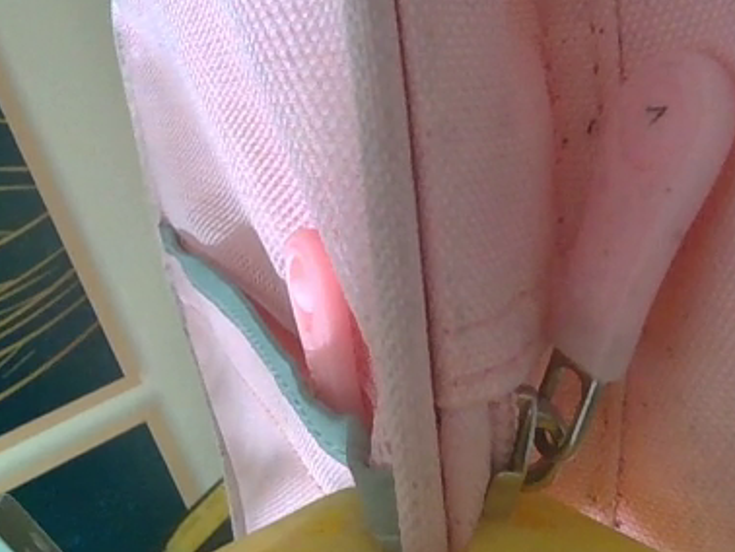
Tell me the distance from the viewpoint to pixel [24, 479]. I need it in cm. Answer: Approx. 64.4 cm
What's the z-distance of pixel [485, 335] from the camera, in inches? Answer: Approx. 3.0 in
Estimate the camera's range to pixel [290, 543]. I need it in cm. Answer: Approx. 7.7 cm
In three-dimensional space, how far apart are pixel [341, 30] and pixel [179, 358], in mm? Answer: Approx. 656 mm
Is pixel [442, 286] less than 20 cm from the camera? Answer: Yes
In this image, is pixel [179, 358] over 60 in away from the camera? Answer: No
